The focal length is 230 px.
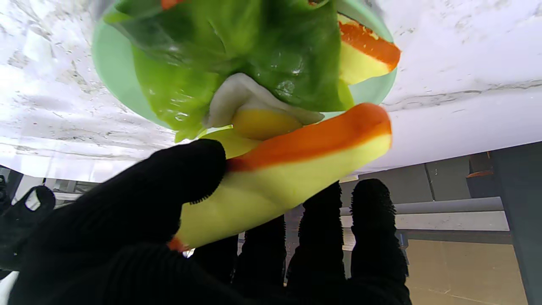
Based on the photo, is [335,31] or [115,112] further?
[115,112]

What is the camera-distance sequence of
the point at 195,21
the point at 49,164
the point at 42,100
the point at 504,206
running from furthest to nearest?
the point at 49,164 → the point at 504,206 → the point at 42,100 → the point at 195,21

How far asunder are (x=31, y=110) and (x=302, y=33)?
30.6 centimetres

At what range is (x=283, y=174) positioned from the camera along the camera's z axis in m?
0.09

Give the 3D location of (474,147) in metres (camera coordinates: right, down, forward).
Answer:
(0.275, -0.014, 0.296)

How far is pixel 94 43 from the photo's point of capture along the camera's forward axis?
10.8 cm

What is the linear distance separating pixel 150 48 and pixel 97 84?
0.443 ft

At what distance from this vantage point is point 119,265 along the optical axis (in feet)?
0.15

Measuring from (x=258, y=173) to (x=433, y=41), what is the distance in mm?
127

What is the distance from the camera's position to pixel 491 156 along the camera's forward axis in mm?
308

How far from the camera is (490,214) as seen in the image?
31.0cm

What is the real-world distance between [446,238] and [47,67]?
20.47 inches

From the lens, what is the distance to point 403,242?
0.41 metres

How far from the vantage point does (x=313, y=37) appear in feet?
0.28

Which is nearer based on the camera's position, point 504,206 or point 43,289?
point 43,289

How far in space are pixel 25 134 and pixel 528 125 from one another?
607 millimetres

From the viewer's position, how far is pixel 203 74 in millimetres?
103

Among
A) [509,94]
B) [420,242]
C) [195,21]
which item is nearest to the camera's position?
[195,21]

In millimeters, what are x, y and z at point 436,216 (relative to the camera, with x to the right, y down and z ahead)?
(282, 94, 371)

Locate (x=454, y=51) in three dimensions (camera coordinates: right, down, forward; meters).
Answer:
(0.115, -0.063, 0.136)

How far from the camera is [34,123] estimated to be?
27.9cm

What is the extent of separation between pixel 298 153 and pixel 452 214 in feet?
1.28
